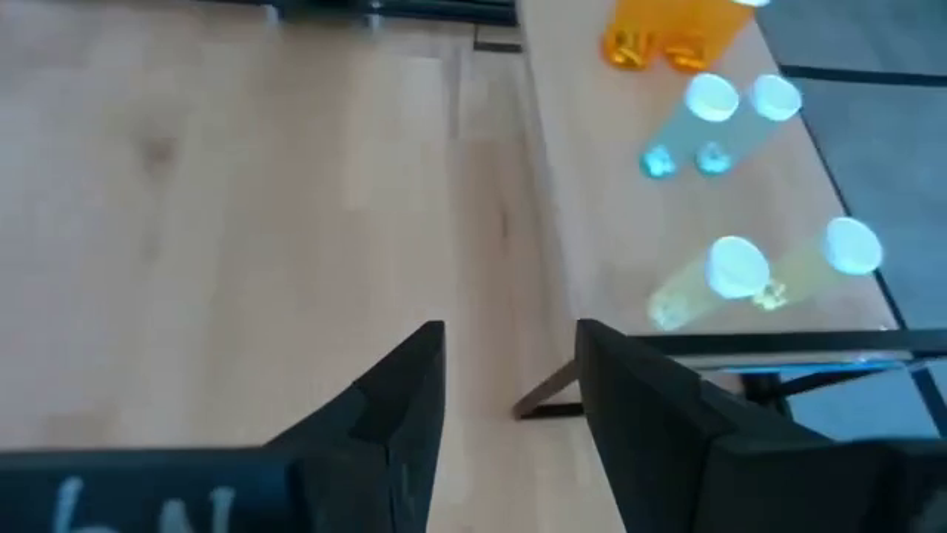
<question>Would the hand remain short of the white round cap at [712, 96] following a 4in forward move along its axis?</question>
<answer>yes</answer>
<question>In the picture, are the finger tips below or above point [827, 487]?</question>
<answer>The finger tips appear above point [827, 487] in the picture.</answer>
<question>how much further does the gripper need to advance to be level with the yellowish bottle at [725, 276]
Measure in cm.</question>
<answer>Approx. 9.4cm.</answer>
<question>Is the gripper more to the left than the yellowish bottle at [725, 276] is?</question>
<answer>yes</answer>
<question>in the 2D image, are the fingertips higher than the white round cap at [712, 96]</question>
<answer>No.</answer>
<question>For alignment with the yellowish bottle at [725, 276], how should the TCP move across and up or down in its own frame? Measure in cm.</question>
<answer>Shift 9.8cm to the right and 2.1cm down.</answer>
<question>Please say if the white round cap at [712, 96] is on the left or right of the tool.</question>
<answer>That's right.</answer>
